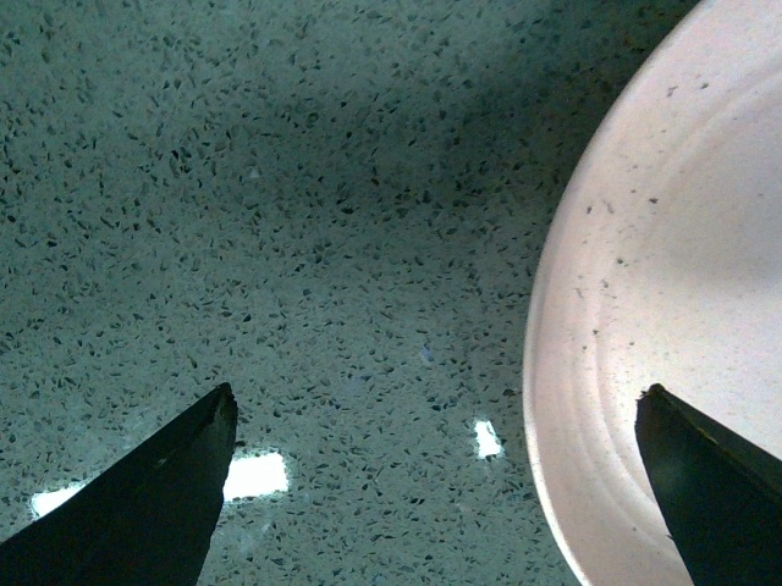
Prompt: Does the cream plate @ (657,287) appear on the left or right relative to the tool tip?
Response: It's right for the cream plate @ (657,287).

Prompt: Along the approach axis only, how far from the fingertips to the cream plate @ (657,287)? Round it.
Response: 5 cm ahead.

